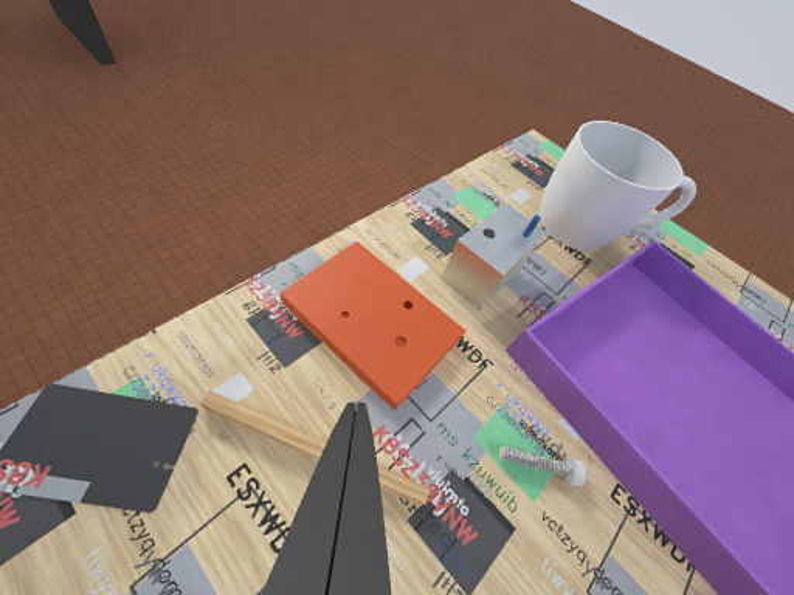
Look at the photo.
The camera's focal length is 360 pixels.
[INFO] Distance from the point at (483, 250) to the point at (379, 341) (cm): 10
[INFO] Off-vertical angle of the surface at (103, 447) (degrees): 90
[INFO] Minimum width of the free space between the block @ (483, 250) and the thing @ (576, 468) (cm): 10
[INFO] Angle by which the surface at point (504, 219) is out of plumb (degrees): 90
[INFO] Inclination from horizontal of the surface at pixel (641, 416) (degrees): 0
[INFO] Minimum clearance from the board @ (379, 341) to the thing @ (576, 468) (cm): 6
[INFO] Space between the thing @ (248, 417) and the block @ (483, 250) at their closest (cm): 14
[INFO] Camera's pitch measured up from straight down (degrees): 35
